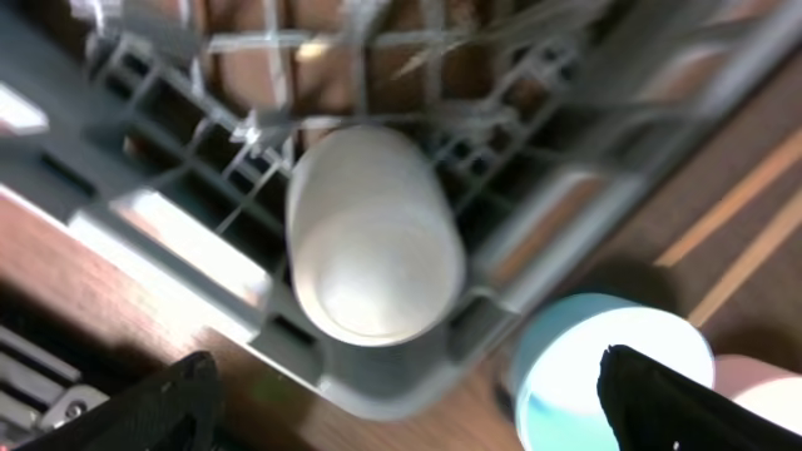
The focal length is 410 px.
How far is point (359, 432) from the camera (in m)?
0.280
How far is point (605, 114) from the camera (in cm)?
18.1
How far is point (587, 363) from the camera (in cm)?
28.1
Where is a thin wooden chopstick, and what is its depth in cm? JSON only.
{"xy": [694, 233], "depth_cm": 26.7}
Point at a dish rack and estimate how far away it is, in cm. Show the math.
Position in the image: (546, 171)
Edge pixels: (400, 33), (402, 416)
Apparent span = √((402 − 400)² + (416 − 33)²) = 383 px
Actual span ≈ 17.4 cm
Depth = focal length × actual span / apparent span = 410 × 17.4 / 383 = 18.6 cm
